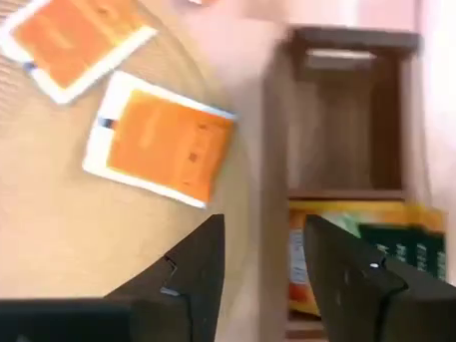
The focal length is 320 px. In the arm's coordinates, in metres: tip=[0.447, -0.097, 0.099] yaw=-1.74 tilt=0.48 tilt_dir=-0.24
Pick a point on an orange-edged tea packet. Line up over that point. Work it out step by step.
Orange-edged tea packet: pixel (160, 134)
Where the gripper would land: (249, 223)
Offset right in the image ≈ -0.057 m
Offset up in the image ≈ 0.057 m
Image right, in the arm's axes = (cos(yaw), sin(yaw)) = (cos(-1.74), sin(-1.74)) = (-0.168, -0.986)
Image up, in the arm's axes = (-sin(yaw), cos(yaw)) = (0.986, -0.168)
Move = offset right × image right + offset up × image up = -0.057 × (-0.168, -0.986) + 0.057 × (0.986, -0.168) = (0.066, 0.047) m
Goal = tip + move = (0.447, -0.097) + (0.066, 0.047) = (0.513, -0.050) m
Distance to move = √(0.066² + 0.047²) = 0.081 m
Lined up to begin with (within 0.02 m)? 0.081 ≥ 0.02, so no
